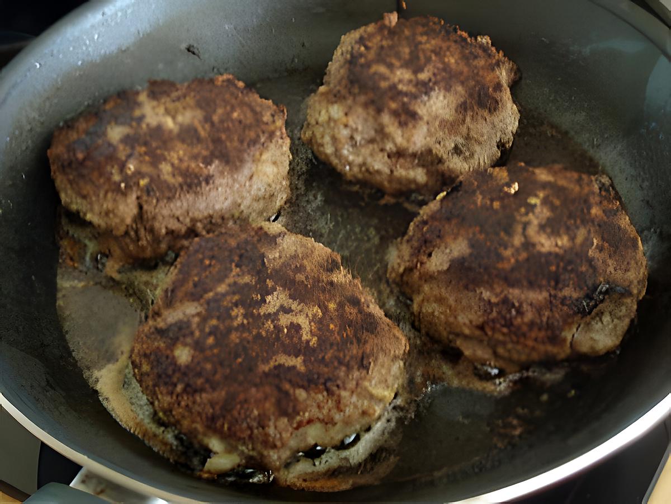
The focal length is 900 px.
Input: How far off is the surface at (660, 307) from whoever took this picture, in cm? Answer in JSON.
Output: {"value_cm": 31.7}
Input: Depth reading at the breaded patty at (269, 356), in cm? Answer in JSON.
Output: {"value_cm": 29.4}
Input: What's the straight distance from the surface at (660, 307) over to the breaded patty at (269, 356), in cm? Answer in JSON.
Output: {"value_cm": 13.8}
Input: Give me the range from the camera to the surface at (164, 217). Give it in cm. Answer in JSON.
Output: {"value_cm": 32.9}
